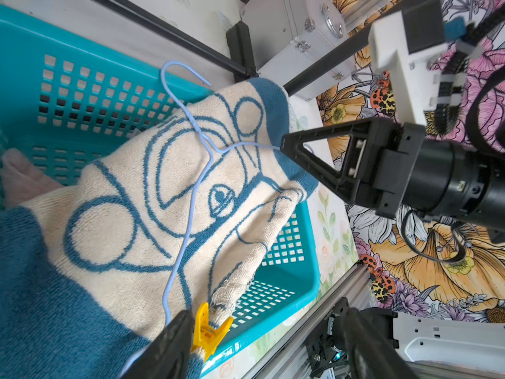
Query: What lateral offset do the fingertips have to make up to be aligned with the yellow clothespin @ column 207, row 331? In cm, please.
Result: The arm's lateral step to align the jaws with the yellow clothespin @ column 207, row 331 is 5.3 centimetres to the left.
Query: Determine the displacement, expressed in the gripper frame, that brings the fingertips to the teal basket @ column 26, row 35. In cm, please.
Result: Along the gripper's own axes, the teal basket @ column 26, row 35 is offset from the fingertips by 16.9 centimetres to the left, 11.0 centimetres up and 12.2 centimetres forward.
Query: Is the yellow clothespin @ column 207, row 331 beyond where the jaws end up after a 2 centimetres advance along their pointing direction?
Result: yes
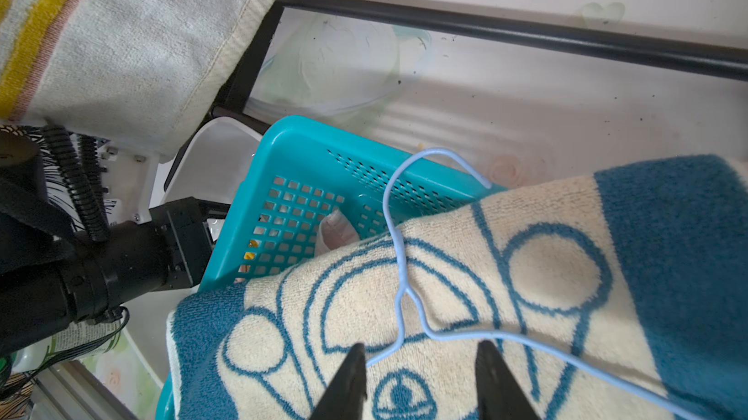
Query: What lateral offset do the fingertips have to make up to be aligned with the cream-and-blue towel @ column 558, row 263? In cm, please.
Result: The arm's lateral step to align the jaws with the cream-and-blue towel @ column 558, row 263 is 6.2 centimetres to the right.
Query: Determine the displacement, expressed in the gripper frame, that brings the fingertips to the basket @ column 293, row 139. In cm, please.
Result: Along the gripper's own axes, the basket @ column 293, row 139 is offset from the fingertips by 10.4 centimetres to the left, 0.4 centimetres up and 17.0 centimetres forward.
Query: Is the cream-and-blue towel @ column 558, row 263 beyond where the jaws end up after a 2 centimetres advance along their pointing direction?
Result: yes
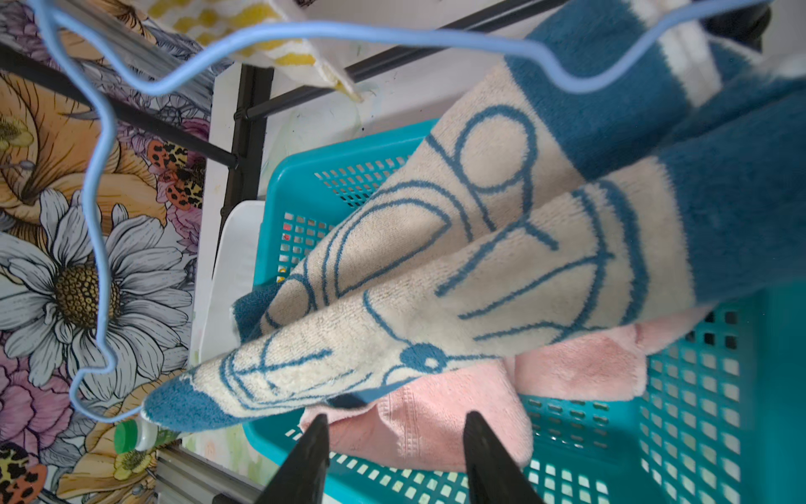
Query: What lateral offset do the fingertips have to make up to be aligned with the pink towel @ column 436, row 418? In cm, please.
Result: The arm's lateral step to align the jaws with the pink towel @ column 436, row 418 is 3.2 centimetres to the right.
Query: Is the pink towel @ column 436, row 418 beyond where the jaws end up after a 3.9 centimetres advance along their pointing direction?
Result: yes
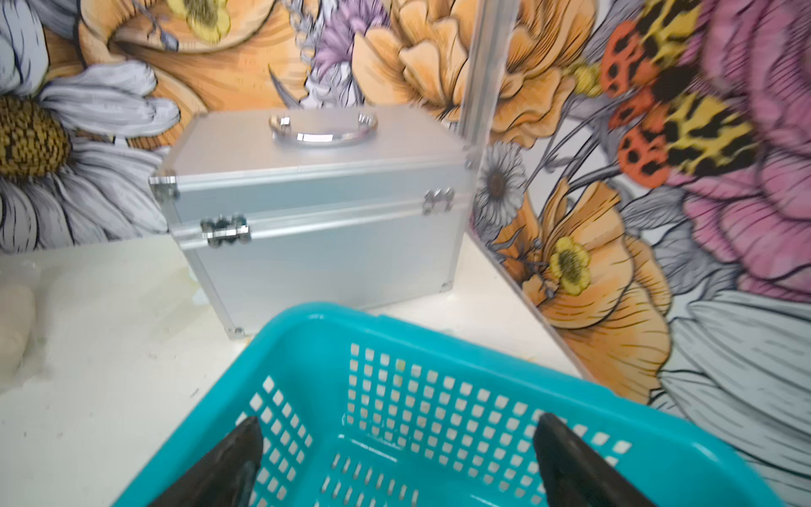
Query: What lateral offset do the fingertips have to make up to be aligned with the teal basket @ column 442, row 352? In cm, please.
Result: The arm's lateral step to align the jaws with the teal basket @ column 442, row 352 is 2.7 centimetres to the right.
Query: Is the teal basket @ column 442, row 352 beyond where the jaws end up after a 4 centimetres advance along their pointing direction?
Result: yes
